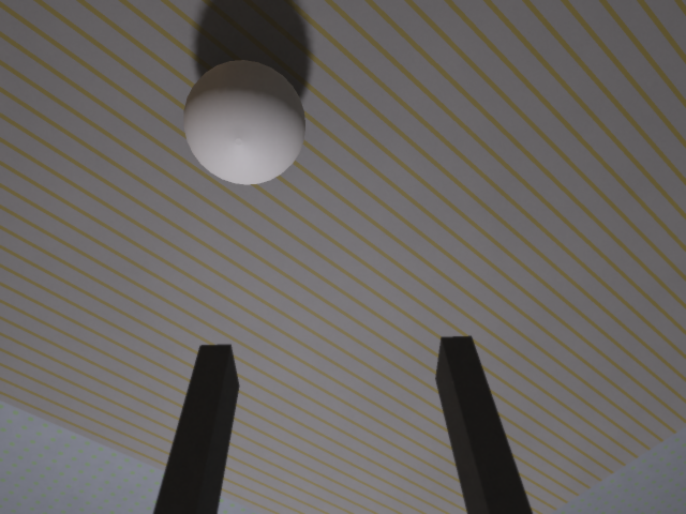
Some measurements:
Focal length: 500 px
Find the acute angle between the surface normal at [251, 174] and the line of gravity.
approx. 39 deg
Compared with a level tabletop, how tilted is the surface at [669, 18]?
approx. 0 deg
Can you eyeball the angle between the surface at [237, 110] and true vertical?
approx. 66 deg
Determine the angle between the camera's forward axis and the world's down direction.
approx. 30 deg
